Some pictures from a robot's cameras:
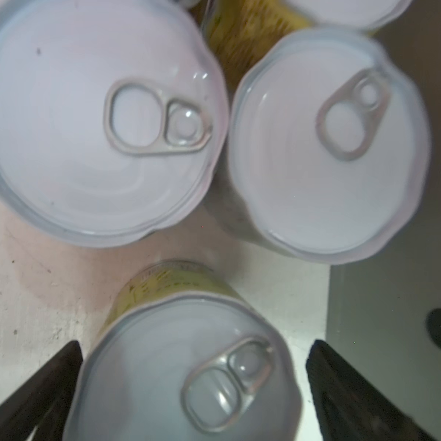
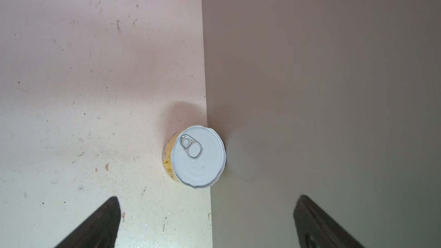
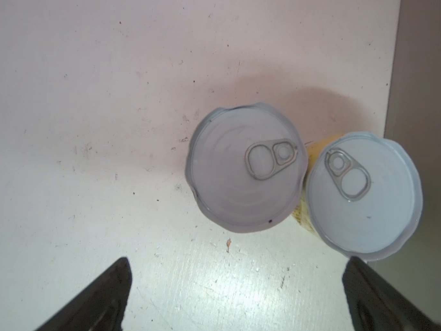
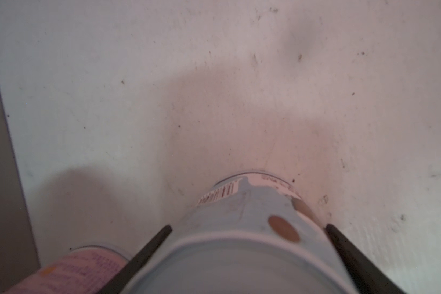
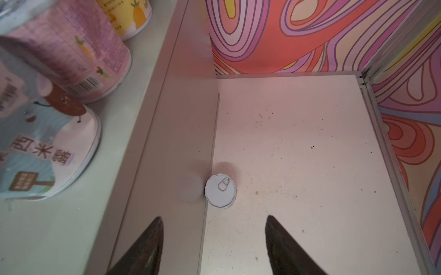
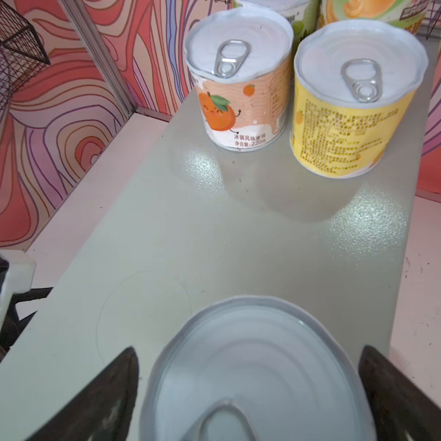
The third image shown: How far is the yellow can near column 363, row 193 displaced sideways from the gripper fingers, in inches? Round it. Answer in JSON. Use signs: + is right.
{"right_in": 3}
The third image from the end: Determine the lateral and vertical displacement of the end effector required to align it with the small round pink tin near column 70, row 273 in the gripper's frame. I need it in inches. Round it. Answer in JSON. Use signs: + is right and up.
{"right_in": -3, "up_in": -1}
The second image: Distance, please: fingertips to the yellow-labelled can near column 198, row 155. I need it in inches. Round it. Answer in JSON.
{"value_in": 6}
